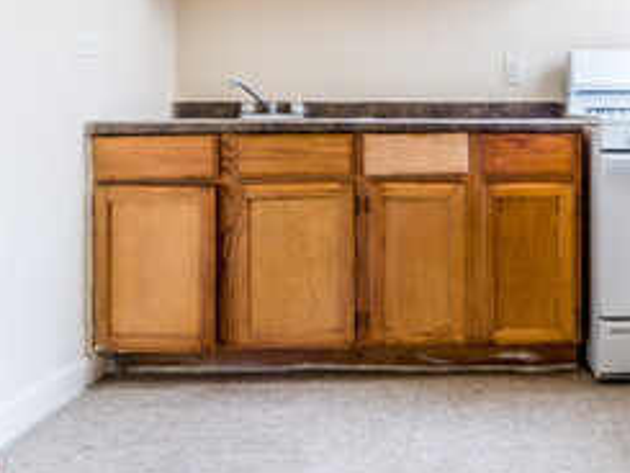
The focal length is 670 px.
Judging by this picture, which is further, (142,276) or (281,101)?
(281,101)

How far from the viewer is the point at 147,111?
9.76 ft

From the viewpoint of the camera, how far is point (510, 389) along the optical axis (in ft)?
7.45

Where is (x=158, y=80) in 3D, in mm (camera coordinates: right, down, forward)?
(-623, -673, 3039)

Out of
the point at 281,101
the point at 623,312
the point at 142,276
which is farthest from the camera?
the point at 281,101

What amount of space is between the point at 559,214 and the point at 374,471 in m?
1.04

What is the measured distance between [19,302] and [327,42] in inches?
59.4

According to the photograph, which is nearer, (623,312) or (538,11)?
(623,312)

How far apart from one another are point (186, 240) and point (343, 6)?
1.22 metres

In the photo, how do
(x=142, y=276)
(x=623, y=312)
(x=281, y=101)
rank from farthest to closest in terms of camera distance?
(x=281, y=101)
(x=142, y=276)
(x=623, y=312)

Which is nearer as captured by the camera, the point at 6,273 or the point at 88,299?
the point at 6,273

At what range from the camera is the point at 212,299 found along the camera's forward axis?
2.55m

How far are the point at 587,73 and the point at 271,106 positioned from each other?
139 cm

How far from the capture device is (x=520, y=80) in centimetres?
282

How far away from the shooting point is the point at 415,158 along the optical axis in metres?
2.36

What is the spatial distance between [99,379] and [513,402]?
1419mm

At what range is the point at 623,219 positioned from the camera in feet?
6.89

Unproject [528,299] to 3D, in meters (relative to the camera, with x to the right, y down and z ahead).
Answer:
(0.75, 0.23, 2.33)

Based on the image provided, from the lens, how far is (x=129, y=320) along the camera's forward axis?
2.62 m

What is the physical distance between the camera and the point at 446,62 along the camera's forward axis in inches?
114

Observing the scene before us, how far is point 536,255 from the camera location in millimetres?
2310

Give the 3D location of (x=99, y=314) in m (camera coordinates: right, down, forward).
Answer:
(-0.68, 0.23, 2.64)

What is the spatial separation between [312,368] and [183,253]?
0.60 meters
